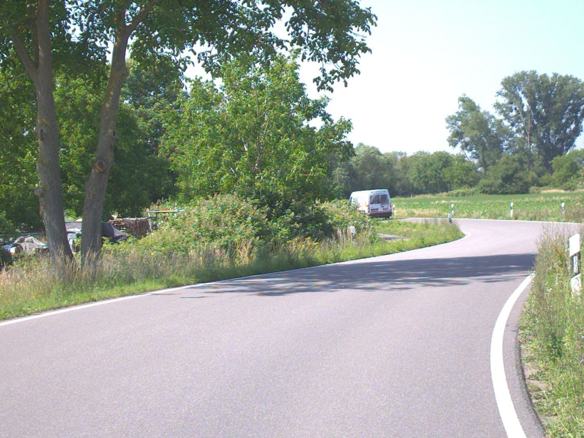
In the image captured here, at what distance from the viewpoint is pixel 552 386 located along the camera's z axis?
11548mm

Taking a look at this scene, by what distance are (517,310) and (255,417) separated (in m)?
8.77

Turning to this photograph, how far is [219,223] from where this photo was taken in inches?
1774

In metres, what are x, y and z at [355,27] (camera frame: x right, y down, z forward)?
(1.27, -3.84, 27.64)

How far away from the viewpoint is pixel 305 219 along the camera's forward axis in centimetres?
5271

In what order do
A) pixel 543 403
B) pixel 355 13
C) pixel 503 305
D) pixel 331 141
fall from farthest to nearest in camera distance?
pixel 331 141 → pixel 355 13 → pixel 503 305 → pixel 543 403

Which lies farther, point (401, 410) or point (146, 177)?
point (146, 177)

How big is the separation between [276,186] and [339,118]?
662cm

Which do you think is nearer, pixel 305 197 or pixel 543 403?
pixel 543 403

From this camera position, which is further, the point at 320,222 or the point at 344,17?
the point at 320,222

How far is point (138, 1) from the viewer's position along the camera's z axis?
89.7 ft

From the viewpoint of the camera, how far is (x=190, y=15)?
2641 cm

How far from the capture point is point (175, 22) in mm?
26678

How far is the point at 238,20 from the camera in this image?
30005 mm

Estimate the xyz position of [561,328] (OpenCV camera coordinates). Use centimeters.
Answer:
(232, 94, 1179)

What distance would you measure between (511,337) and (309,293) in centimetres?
654

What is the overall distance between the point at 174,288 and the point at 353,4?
7.67m

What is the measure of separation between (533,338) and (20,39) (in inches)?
728

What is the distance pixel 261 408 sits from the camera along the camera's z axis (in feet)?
32.3

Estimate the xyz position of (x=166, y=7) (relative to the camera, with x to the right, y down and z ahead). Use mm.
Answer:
(-2550, -4276, 27854)

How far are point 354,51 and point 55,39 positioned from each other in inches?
276

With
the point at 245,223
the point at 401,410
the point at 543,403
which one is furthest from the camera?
the point at 245,223

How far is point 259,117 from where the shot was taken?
5291 cm
